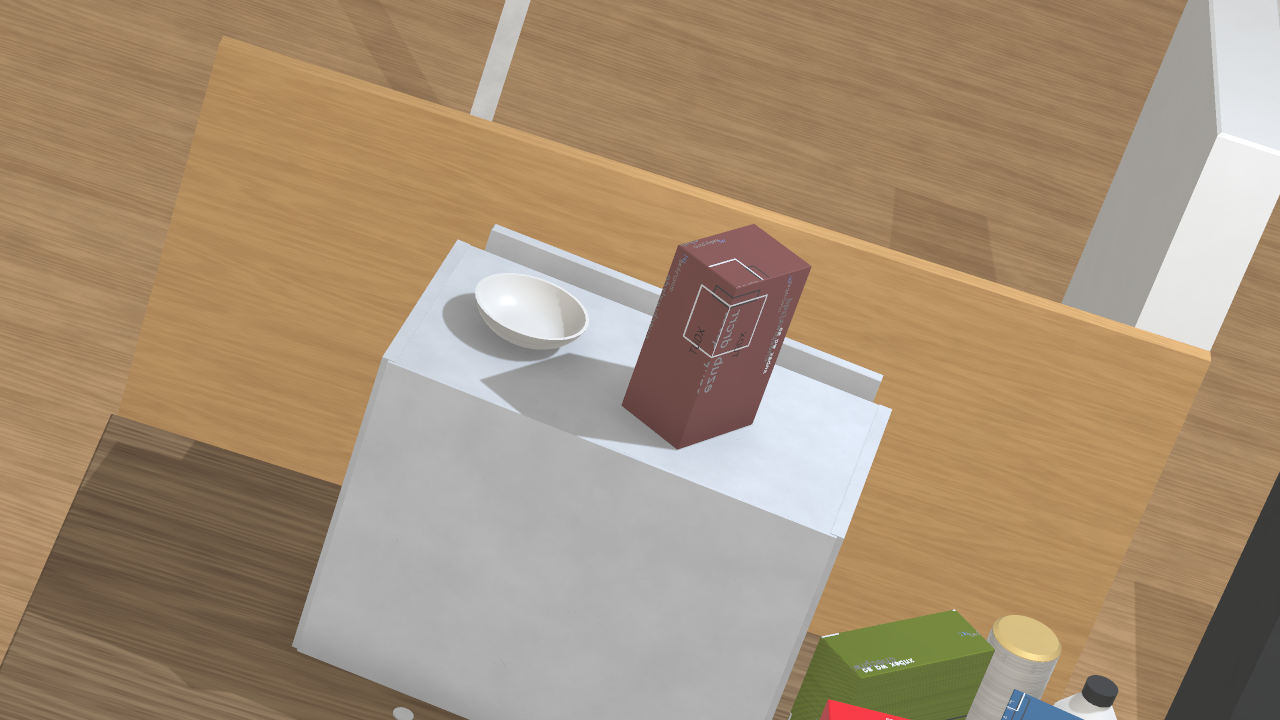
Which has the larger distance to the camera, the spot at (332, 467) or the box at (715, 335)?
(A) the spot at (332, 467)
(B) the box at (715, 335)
A
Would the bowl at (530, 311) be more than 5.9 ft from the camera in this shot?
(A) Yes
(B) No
A
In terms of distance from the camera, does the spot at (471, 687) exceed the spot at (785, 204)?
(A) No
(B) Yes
A
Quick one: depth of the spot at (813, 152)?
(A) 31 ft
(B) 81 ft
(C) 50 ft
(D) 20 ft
D
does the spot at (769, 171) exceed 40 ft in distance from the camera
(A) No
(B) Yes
A
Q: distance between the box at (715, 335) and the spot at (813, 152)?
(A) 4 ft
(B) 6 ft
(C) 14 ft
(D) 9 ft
D
